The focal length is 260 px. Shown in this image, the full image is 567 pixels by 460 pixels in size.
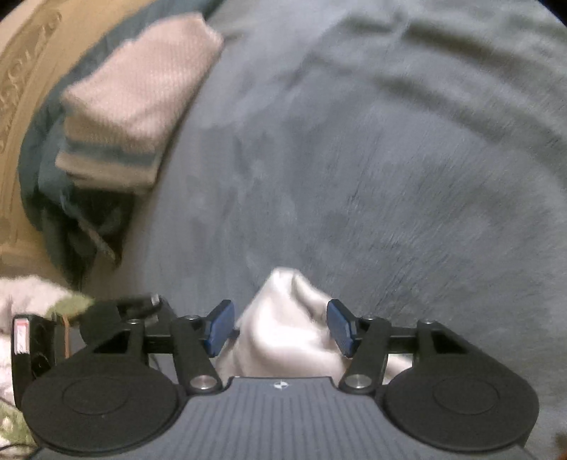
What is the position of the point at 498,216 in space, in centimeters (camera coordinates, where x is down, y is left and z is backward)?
(-1.6, -12.9, -11.8)

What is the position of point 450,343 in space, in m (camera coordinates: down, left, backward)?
(0.034, -0.058, -0.073)

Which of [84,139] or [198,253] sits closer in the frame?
[198,253]

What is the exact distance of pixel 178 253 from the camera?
1.097ft

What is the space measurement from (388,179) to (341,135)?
0.197ft

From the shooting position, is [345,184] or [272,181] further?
[272,181]

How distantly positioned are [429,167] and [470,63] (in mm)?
106

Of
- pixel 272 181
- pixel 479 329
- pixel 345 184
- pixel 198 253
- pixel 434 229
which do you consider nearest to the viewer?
pixel 479 329

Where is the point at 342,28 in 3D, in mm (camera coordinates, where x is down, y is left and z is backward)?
(-241, -69, -218)

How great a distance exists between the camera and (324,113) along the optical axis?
0.711ft

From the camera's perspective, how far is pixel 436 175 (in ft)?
0.486

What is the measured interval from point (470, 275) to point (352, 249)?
0.083 metres

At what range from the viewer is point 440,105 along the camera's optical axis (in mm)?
149

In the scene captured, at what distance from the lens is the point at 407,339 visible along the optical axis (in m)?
0.081

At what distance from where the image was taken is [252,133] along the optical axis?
27.4cm

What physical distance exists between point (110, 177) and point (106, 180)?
0.016m

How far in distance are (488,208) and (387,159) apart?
3.16 inches

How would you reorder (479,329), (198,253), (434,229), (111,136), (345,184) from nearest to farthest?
(479,329) < (434,229) < (345,184) < (198,253) < (111,136)

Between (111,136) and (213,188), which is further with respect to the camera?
(111,136)

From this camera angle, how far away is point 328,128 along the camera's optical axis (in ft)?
0.691

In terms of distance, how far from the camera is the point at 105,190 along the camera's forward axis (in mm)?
495

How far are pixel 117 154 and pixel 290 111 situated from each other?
36.1cm

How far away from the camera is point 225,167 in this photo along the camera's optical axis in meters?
0.294
